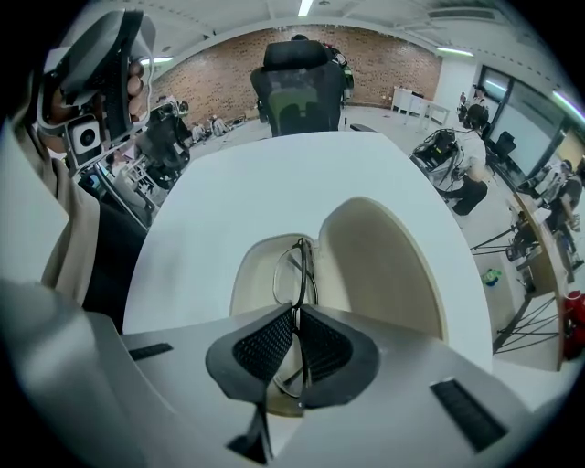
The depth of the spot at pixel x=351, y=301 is 14 cm.
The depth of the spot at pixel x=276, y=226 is 19 cm.
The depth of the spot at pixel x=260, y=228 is 19 cm.
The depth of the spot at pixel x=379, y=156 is 26 cm.
